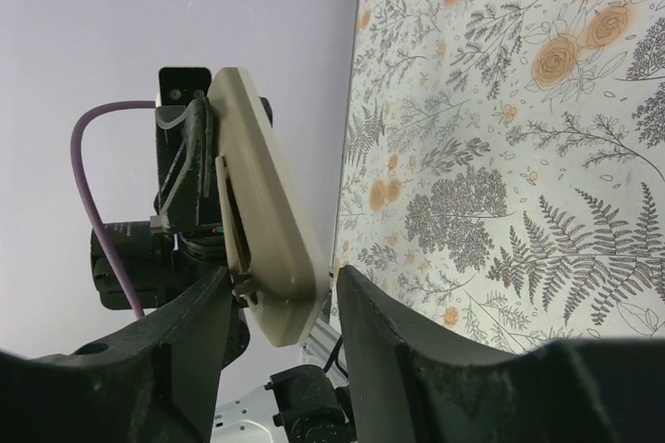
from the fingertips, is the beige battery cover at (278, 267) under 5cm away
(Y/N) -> Y
